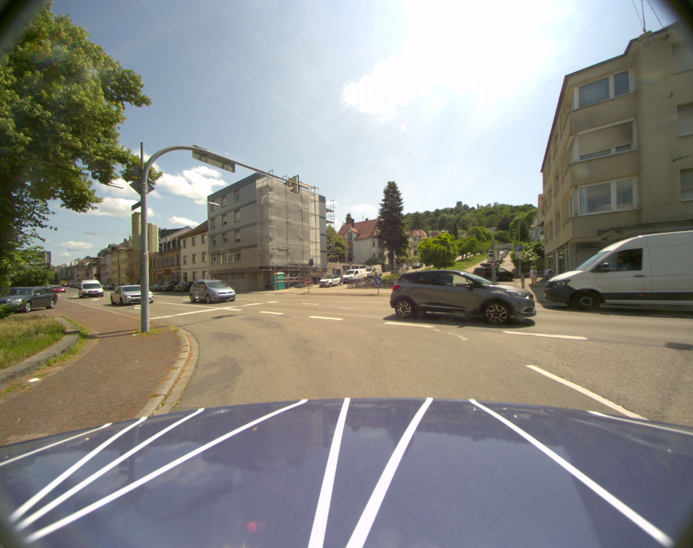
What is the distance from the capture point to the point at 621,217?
1258 cm

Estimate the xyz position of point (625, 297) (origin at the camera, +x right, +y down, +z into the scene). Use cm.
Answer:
(894, 66, 784)

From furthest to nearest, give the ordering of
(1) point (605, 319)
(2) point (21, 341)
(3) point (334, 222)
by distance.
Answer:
(3) point (334, 222)
(1) point (605, 319)
(2) point (21, 341)

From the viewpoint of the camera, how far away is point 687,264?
7173 mm

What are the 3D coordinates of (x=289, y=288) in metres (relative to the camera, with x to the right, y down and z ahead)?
(-7.44, 1.48, 31.12)

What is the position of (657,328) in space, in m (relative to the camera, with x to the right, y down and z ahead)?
(7.81, 1.30, 6.13)

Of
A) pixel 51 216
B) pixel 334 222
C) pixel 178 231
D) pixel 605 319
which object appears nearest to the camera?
pixel 605 319

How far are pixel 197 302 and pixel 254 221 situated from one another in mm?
15541

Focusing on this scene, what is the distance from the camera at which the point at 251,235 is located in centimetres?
3096

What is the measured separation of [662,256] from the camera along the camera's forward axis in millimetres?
8545

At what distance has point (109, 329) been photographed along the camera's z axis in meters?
8.50

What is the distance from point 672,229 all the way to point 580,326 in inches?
362

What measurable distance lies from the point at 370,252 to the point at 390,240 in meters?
5.53

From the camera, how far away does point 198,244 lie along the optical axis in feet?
136

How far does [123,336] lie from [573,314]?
14513 millimetres

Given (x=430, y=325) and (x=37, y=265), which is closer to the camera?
(x=430, y=325)

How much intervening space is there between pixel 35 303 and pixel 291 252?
20.7 m

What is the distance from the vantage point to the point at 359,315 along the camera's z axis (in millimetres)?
9773

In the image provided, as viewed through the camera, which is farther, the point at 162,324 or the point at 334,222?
the point at 334,222

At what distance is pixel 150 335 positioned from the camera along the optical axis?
7.07 metres

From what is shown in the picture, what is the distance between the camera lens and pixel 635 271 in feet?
25.3

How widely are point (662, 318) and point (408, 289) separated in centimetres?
759

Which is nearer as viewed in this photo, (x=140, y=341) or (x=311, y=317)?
(x=140, y=341)
